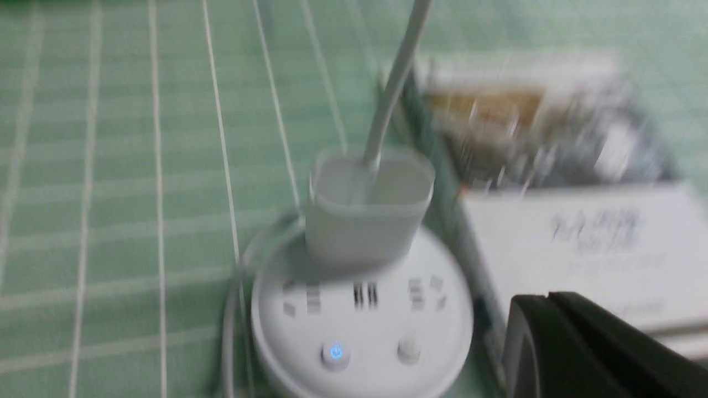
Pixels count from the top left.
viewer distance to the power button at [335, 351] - 29 centimeters
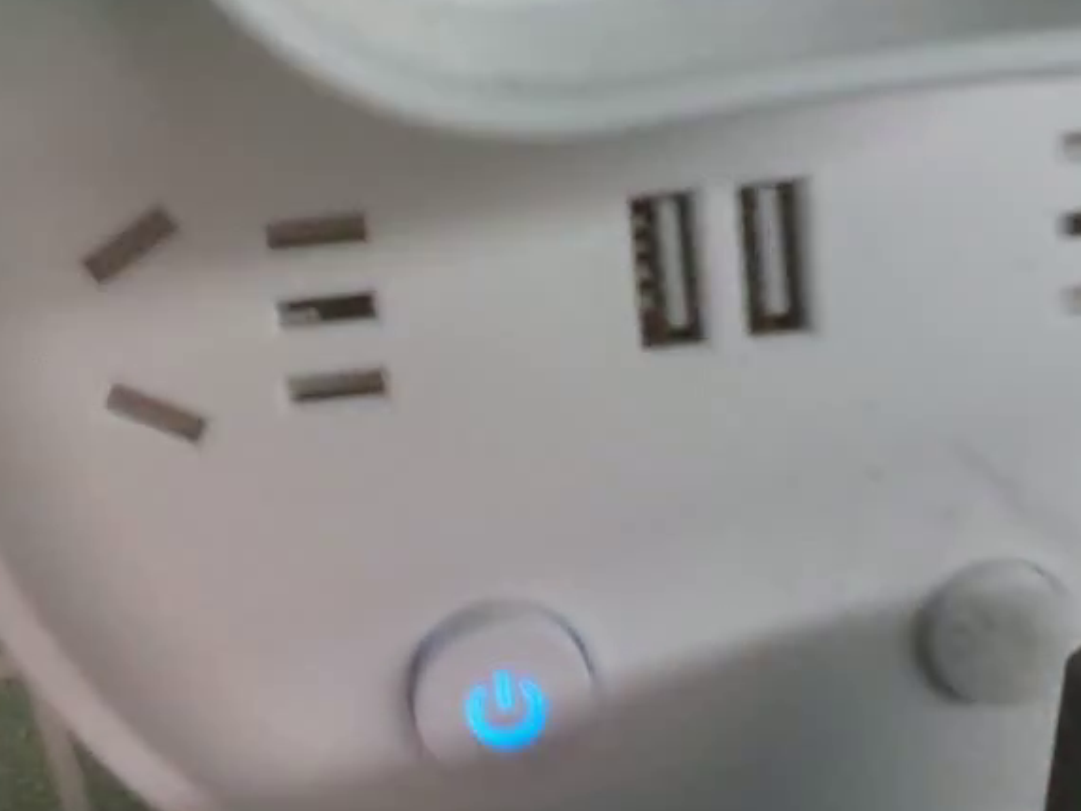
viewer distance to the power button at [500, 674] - 14 centimeters
